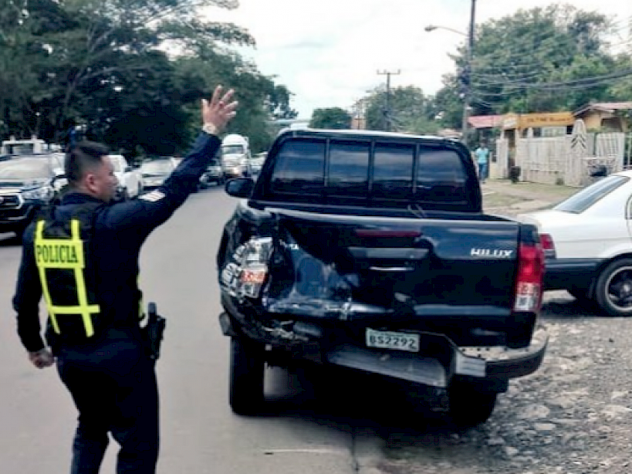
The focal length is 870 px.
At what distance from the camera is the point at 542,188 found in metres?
26.2

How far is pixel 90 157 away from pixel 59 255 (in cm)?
40

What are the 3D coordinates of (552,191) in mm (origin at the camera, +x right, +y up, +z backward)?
(6528, 1270, -24084)

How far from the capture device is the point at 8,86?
102 inches

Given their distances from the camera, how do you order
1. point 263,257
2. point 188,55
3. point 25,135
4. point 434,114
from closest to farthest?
point 25,135
point 263,257
point 188,55
point 434,114

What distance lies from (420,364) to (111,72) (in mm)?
2537

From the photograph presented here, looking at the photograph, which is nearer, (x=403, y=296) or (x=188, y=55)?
(x=403, y=296)

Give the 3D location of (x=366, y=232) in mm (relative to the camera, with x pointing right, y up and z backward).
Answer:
(284, 24, -4925)

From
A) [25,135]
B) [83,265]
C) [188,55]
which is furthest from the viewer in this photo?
[188,55]

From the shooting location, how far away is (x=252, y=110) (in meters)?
9.29

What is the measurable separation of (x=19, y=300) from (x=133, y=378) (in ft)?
1.90

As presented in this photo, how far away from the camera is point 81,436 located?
12.3ft

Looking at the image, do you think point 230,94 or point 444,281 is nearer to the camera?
point 230,94

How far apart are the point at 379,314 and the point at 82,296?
6.77ft

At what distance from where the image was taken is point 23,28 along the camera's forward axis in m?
3.49

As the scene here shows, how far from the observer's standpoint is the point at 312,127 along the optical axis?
7086mm

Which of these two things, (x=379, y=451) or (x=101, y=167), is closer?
(x=101, y=167)

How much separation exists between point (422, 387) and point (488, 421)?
0.93m

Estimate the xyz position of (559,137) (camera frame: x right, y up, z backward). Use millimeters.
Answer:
(7625, 3111, -27329)

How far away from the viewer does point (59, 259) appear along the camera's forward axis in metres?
3.30

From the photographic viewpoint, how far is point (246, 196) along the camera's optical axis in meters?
7.20

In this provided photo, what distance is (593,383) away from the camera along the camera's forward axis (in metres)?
6.85

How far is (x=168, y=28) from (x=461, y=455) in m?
3.20
